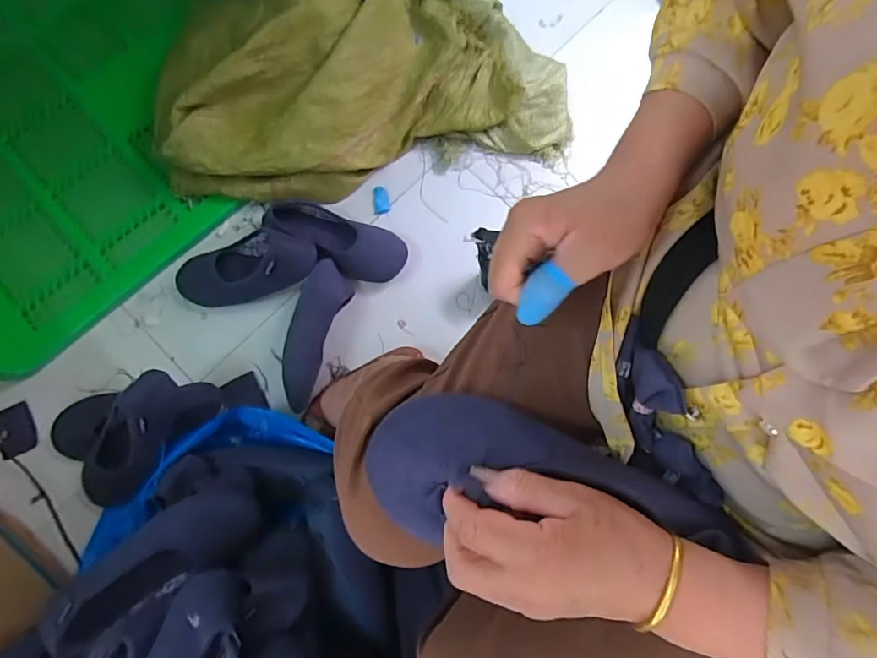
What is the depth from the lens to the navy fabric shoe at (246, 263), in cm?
81.3
